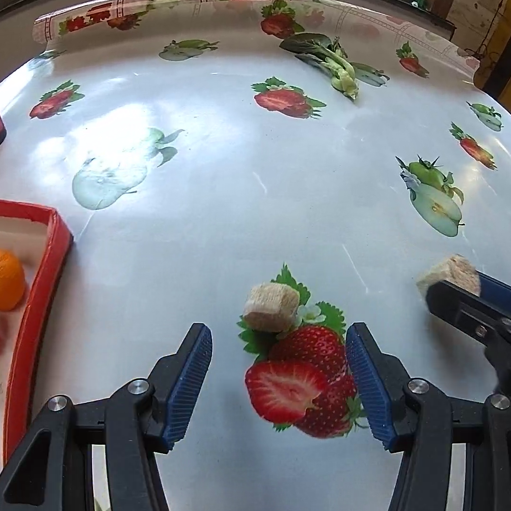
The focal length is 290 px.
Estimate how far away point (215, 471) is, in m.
0.11
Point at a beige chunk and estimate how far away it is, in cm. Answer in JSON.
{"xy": [272, 302], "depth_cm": 13.3}
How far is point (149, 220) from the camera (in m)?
0.17
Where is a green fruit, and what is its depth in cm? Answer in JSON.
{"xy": [431, 203], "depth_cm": 22.9}
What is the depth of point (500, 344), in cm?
9.1
